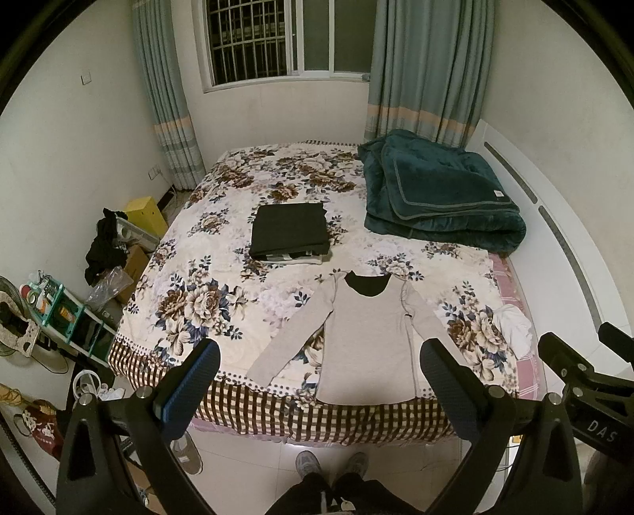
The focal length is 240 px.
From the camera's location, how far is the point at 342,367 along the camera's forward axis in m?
0.755

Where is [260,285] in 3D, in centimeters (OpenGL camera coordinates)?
(-24.1, -6.8, -96.1)

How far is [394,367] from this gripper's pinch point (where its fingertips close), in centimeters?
73.0

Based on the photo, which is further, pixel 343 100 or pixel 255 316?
pixel 343 100

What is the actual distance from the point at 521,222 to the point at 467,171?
0.393 m

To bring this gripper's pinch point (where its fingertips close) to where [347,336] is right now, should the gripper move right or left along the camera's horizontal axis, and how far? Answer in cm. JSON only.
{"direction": "right", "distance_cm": 9.5}

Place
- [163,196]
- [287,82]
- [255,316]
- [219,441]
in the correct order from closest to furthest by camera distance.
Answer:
[255,316] → [219,441] → [287,82] → [163,196]

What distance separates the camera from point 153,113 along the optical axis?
1529 mm

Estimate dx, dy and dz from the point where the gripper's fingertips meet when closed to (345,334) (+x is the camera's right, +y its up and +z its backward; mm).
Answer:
(89, -200, -705)

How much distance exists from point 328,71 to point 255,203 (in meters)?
1.347

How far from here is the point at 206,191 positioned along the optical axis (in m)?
1.406

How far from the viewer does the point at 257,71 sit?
1.612m

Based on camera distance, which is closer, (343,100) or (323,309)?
(323,309)

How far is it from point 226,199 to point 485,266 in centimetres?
147.3

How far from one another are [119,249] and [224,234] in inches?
41.17

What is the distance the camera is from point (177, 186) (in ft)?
7.230

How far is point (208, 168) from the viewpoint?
222.1 cm

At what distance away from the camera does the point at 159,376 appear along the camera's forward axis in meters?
0.679

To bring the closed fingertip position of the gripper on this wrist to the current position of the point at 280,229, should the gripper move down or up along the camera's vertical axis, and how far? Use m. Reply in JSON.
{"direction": "up", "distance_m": 0.184}

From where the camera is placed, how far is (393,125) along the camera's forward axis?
163.9 centimetres

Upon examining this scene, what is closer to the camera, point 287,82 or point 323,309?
point 323,309

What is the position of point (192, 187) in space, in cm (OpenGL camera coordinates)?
(-134.6, 84.9, -221.1)

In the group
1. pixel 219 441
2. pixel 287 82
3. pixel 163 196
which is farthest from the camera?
pixel 163 196

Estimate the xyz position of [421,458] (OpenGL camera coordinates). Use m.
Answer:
(0.591, -1.118, -1.022)

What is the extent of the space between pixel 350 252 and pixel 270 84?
1.610 metres

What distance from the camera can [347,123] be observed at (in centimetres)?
176.5

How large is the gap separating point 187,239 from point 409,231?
112.1cm
